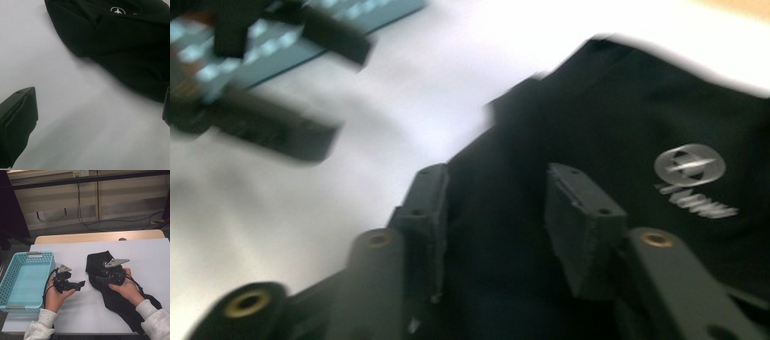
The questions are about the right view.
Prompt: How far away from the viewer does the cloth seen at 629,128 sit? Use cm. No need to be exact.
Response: Maybe 19 centimeters.

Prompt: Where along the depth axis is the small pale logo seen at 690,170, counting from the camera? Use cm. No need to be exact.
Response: Estimated at 16 centimeters.

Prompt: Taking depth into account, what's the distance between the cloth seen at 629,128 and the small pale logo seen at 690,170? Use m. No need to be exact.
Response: Around 0.04 meters.

